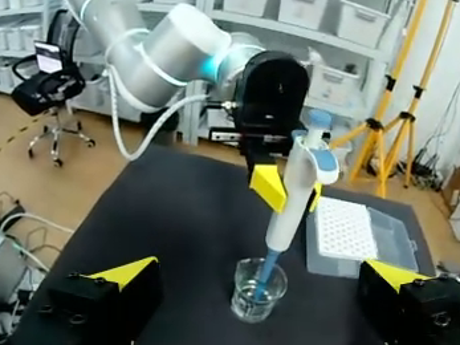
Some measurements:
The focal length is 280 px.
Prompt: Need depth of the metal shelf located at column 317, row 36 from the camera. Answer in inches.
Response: 58.1 inches

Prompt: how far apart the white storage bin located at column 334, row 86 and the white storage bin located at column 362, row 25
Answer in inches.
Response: 16.4 inches

